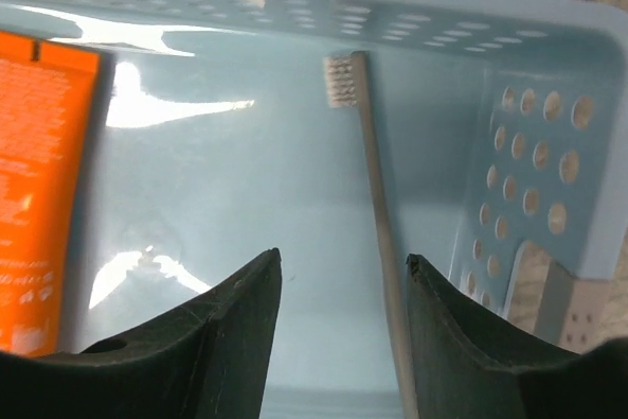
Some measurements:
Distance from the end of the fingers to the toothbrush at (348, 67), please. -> ~3.0 in
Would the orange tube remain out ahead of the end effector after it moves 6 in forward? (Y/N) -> N
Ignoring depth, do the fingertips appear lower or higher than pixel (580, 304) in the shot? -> higher
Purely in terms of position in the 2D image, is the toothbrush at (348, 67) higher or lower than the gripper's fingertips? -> higher
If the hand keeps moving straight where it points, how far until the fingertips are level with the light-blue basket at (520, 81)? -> ~2.0 in
